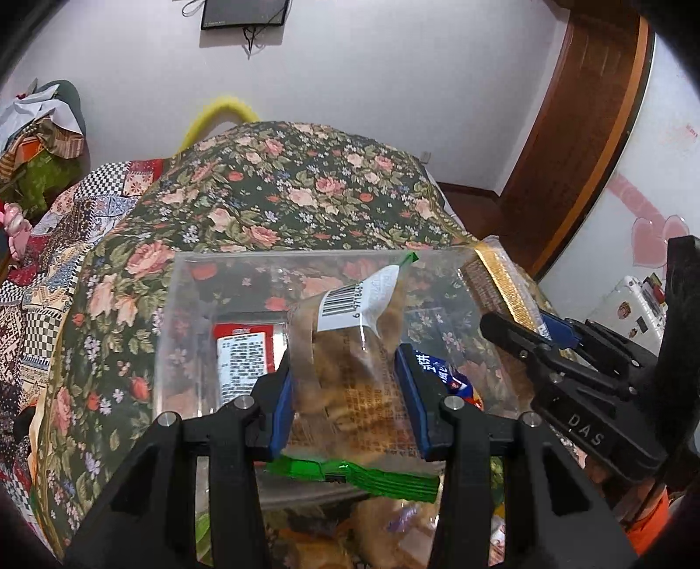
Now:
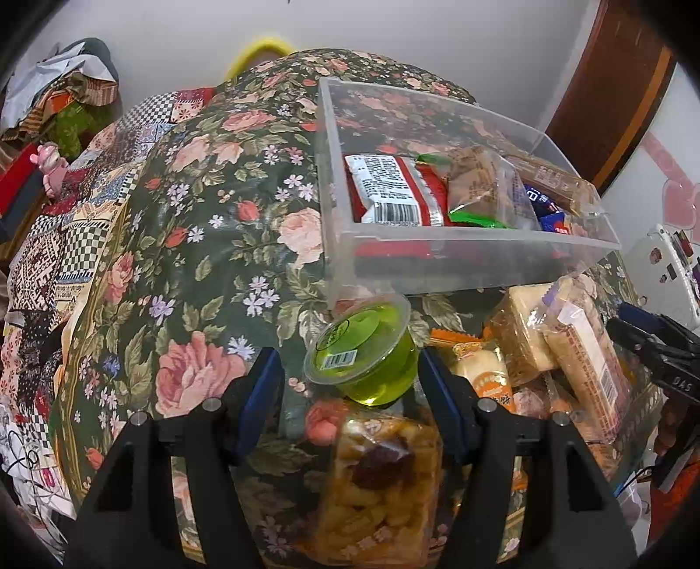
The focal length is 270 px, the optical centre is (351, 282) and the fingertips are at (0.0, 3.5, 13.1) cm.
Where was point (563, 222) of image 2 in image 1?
[472, 395]
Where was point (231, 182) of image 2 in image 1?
[126, 353]
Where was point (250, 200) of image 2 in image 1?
[141, 377]
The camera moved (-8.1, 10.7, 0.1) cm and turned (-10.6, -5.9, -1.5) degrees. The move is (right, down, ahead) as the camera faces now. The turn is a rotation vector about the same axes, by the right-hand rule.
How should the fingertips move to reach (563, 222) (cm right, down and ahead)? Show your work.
In image 1: (472, 395)
Lens distortion: too large to triangulate
Estimated depth ≈ 16.6 cm
Right of the camera ≈ 17.4 cm
Down from the camera ≈ -5.0 cm
Offset = (right, down, depth) - fingertips = (17.4, -5.0, 16.6) - (0.0, 3.5, 13.1) = (17.4, -8.5, 3.5) cm
Would the fingertips close on that exact spot? no
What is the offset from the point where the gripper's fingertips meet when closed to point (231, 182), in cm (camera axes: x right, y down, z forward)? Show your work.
In image 1: (126, 353)
Lens distortion: too large to triangulate
Estimated depth ≈ 20.1 cm
Right of the camera ≈ -10.2 cm
Down from the camera ≈ -8.5 cm
Offset = (right, down, depth) - fingertips = (-10.2, -8.5, 20.1) - (0.0, 3.5, 13.1) = (-10.2, -12.0, 7.0) cm
Would the fingertips close on that exact spot? no
